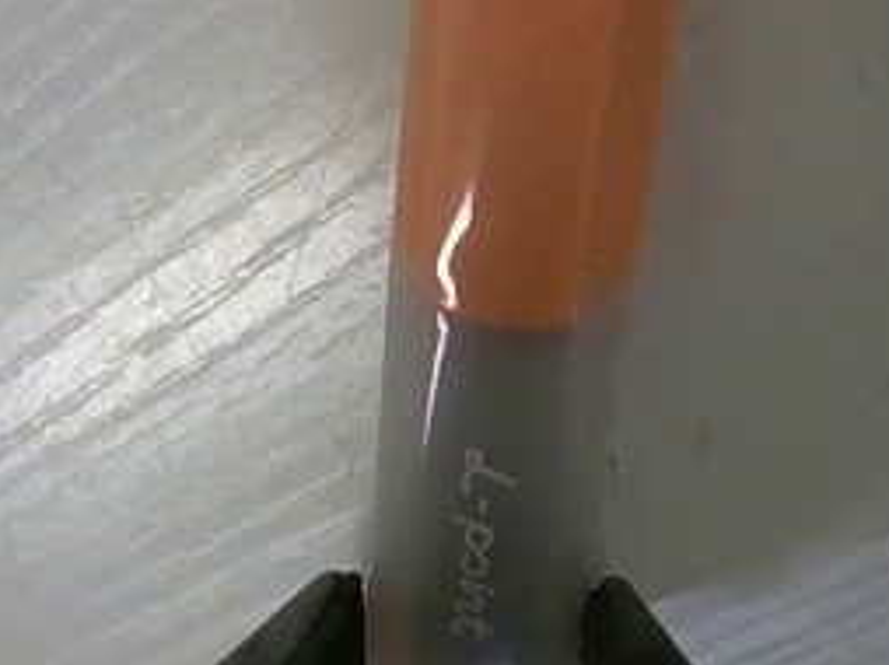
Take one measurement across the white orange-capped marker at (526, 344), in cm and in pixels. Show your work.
True size: about 2.1 cm
Endpoints: (387, 329), (609, 354)
Size in the image = sqrt((609 - 387)^2 + (354 - 329)^2) = 223 px
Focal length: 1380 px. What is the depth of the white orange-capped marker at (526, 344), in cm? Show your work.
Depth = focal length * true size / size in the image = 1380 * 2.1 / 223 = 13.0 cm
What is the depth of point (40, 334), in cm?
14.7
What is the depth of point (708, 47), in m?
0.128
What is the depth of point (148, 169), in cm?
13.8
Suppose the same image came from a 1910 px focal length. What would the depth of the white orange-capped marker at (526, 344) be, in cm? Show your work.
Depth = focal length * true size / size in the image = 1910 * 2.1 / 223 = 18.0 cm
